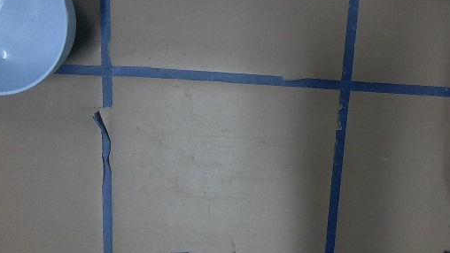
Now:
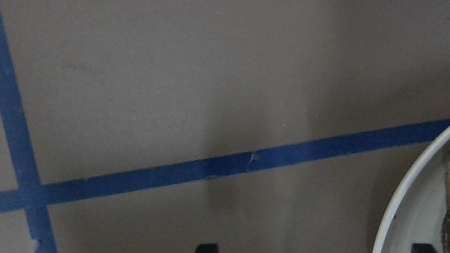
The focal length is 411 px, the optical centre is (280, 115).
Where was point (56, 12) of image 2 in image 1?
[383, 9]
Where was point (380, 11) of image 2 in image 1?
out of view
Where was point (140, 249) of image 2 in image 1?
[383, 122]
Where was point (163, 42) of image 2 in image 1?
[422, 30]
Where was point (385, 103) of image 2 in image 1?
out of view
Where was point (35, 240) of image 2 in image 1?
[342, 106]
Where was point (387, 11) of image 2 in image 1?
out of view
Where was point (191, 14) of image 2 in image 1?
[438, 21]
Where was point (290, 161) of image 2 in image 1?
out of view
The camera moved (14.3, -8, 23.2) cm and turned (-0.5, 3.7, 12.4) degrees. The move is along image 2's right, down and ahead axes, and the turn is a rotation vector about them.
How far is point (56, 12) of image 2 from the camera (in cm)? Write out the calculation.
Match in image 1: (383, 9)
Lens distortion: small
With the camera's turn undone = (383, 9) rotated by (0.5, -3.7, -12.4) degrees = (330, -10)
Shift in x = 330 − 56 = 274 px
Pixels from centre = 330 − 280 = 50 px
Depth = (focal length × move right − pixels from centre × move ahead) / shift = (411 × 14.3 − 50 × 23.2) / 274 = (5877.3 − 1160) / 274 = 4717.3 / 274 = 17.2 cm
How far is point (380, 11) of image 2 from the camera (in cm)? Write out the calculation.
Match in image 1: out of view, so can't triangulate
Estimated depth ≈ 18.6 cm
